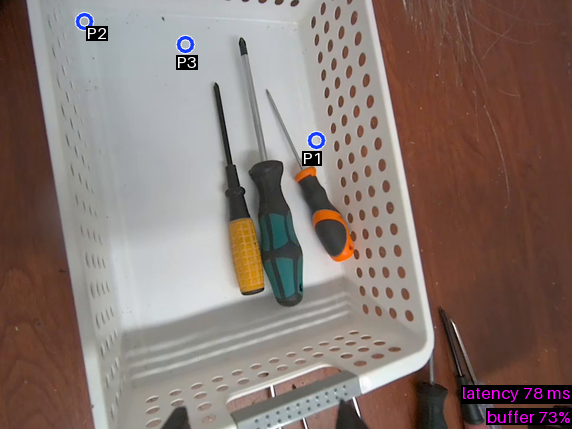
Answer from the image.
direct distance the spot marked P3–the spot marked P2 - 73 mm
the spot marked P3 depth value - 265 mm
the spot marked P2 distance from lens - 238 mm
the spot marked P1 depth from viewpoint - 300 mm
